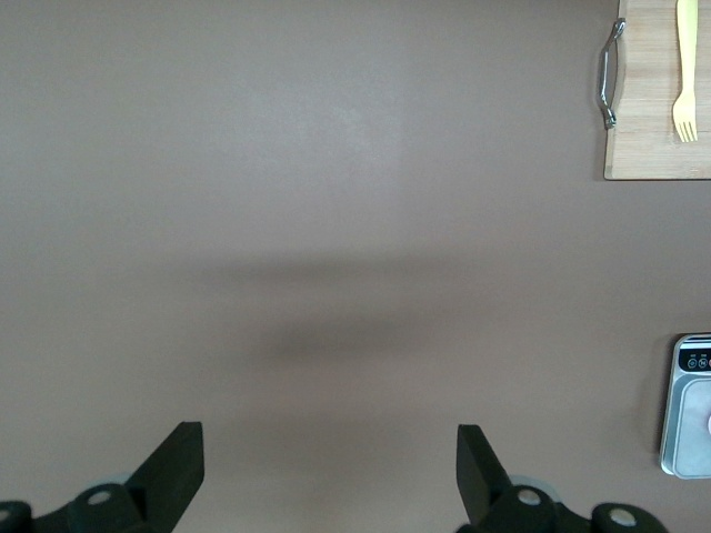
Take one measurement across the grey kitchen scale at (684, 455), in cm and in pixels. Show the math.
True span ~ 19.5 cm
Edges: (685, 335), (685, 478)
Apparent span = 478 - 335 = 143 px
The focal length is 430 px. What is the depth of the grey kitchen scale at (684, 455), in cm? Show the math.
Distance = focal length * true span / apparent span = 430 * 19.5 / 143 = 58.6 cm
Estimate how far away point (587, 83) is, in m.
0.502
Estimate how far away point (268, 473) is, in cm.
57.1
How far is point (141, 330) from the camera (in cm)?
52.3
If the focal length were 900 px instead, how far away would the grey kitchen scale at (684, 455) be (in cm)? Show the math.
Distance = focal length * true span / apparent span = 900 * 19.5 / 143 = 122.7 cm
